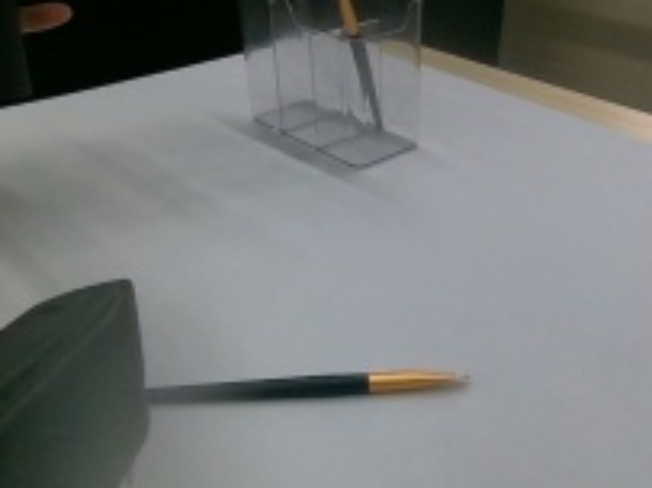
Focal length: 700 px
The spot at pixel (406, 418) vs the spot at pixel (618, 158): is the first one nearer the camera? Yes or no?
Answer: Yes
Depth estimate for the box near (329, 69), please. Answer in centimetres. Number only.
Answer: 44.0
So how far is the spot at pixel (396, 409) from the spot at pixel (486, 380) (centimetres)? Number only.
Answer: 4.0
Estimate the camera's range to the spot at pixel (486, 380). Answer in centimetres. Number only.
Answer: 28.1
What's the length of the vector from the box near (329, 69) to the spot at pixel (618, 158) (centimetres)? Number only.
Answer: 20.1
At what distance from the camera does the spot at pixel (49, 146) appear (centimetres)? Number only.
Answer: 52.1
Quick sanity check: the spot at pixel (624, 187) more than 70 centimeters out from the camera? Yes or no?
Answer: No
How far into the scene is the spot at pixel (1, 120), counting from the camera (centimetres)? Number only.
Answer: 57.2
